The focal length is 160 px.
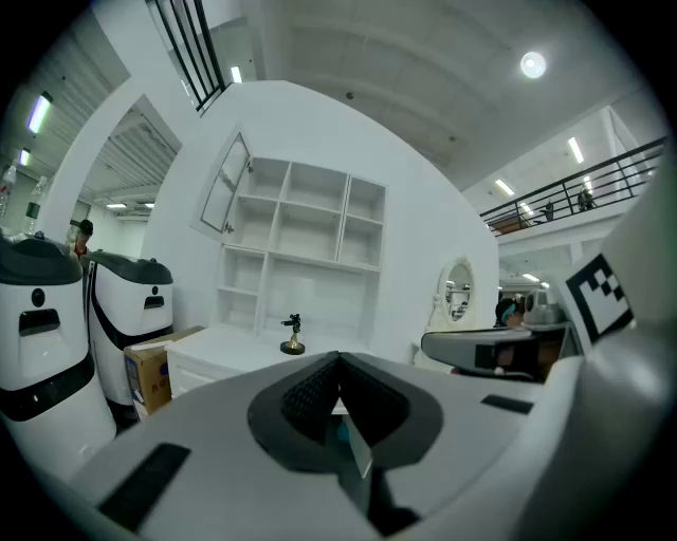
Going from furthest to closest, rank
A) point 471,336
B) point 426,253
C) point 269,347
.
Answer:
point 426,253
point 269,347
point 471,336

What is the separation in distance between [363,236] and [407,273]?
47.7cm

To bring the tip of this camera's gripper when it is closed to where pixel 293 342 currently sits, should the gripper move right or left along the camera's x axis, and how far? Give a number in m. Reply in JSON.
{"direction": "left", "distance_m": 0.231}

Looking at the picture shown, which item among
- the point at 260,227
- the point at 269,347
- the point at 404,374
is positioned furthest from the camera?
the point at 260,227

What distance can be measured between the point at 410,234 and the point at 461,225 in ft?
2.452

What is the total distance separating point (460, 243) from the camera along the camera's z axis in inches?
55.60

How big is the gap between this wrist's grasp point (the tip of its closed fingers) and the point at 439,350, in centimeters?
8.1

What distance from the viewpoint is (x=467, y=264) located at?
1356 mm

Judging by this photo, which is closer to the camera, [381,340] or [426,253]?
[381,340]

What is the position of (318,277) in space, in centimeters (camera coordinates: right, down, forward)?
(-13.5, 4.2, 114.0)

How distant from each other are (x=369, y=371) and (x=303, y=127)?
1878mm

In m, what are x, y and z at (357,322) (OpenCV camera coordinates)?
(0.145, 0.384, 1.156)

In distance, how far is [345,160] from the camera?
124.4cm

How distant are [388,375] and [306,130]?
6.037 feet

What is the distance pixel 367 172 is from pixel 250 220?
41.76 inches

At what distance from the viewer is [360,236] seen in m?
1.210

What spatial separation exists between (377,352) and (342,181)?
1321 millimetres

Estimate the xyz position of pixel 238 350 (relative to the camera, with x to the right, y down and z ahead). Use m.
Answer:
(-0.448, 0.357, 0.613)

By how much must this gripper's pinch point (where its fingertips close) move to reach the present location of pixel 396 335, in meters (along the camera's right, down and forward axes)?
(0.462, 0.462, 1.081)

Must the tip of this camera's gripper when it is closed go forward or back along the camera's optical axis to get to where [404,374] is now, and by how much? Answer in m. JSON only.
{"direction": "back", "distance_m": 0.039}

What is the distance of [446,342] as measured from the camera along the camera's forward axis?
0.111m

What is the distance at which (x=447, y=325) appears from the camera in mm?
1252

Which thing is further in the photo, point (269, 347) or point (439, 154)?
point (439, 154)

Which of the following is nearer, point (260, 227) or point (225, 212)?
point (225, 212)

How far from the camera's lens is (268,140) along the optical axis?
1.144 m

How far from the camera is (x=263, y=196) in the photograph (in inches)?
43.01

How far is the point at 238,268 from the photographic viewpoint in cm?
103.8
